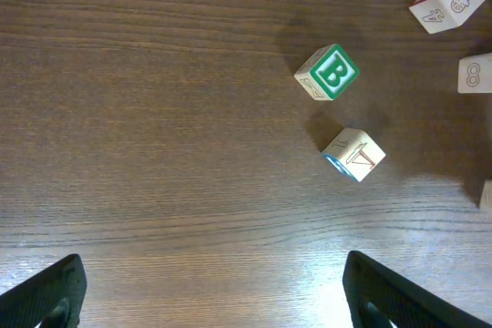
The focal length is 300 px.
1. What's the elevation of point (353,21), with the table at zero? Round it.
It's 0 cm up.
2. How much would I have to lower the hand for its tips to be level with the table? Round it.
The drop is 16 cm.
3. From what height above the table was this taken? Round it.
It's 25 cm up.
